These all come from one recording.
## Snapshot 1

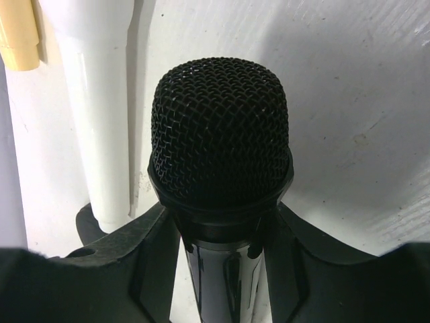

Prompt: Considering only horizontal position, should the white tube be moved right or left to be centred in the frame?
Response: right

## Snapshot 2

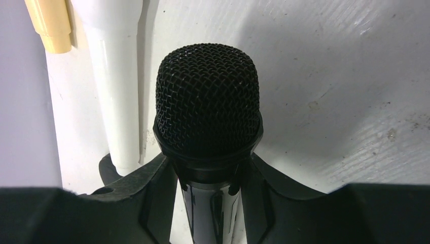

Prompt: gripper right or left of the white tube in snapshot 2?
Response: right

